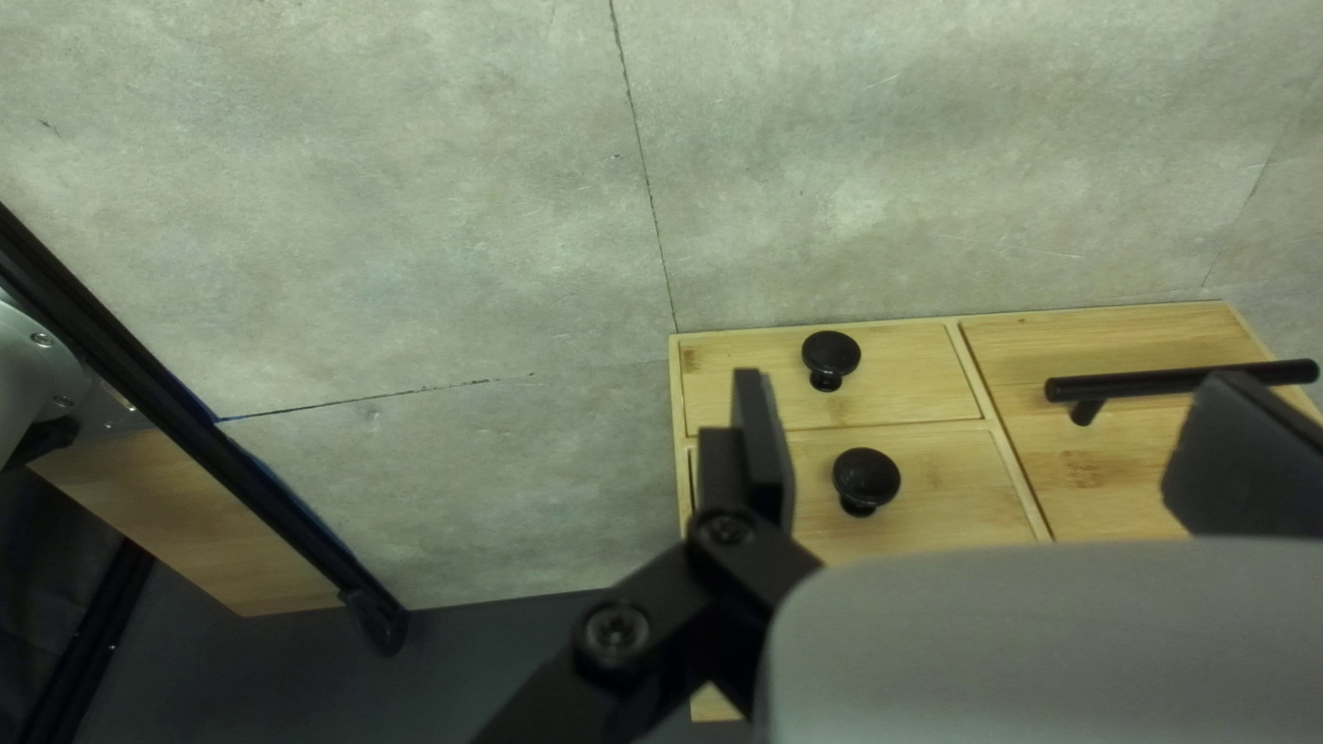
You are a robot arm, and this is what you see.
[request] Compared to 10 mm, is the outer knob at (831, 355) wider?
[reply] Yes.
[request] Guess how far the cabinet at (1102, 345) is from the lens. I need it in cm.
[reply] Around 41.5 cm.
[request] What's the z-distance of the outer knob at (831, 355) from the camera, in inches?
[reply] Around 15.1 in.
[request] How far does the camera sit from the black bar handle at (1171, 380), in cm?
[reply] Around 35.1 cm.
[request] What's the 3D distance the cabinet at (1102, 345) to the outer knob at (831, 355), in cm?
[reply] Around 16.2 cm.
